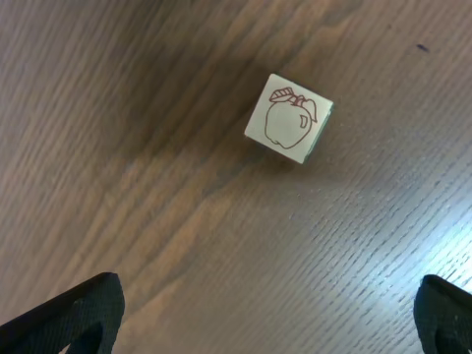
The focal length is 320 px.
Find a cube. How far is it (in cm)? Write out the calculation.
Location: (293, 111)
Opposite edges: (258, 103), (319, 133)
Span in the image = √((319 - 258)² + (133 - 103)²) = 68 px
Actual span ≈ 3.0 cm
Depth = focal length × actual span / span in the image = 320 × 3.0 / 68 = 14.1 cm
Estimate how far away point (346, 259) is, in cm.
17.4
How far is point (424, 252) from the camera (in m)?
0.17
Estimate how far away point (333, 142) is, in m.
0.17
